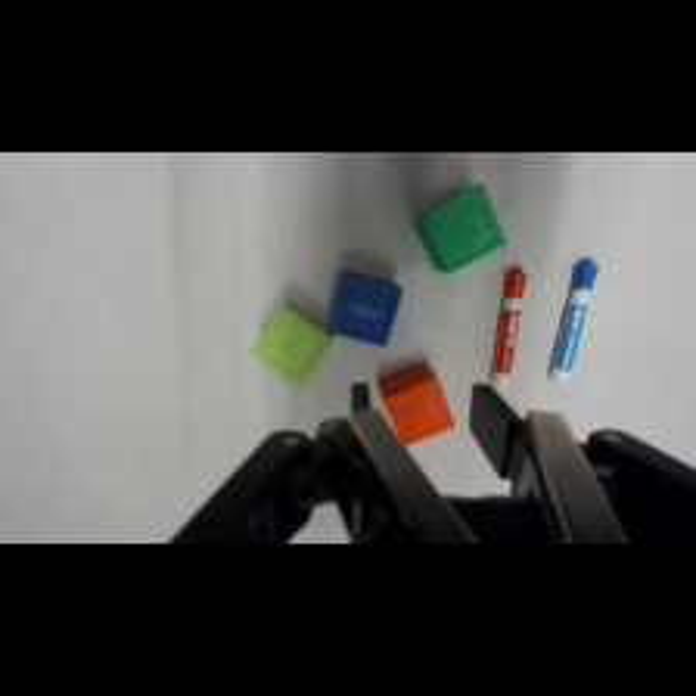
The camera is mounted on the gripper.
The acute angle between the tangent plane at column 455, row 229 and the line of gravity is 87°.
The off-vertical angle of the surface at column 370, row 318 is 88°.
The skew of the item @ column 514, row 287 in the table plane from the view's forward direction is 8°.
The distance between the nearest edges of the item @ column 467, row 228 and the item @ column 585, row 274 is 4 in.
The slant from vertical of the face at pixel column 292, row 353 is 89°.
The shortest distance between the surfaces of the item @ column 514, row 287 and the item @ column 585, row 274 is 2 in.
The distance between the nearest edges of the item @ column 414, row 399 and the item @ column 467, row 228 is 4 in.
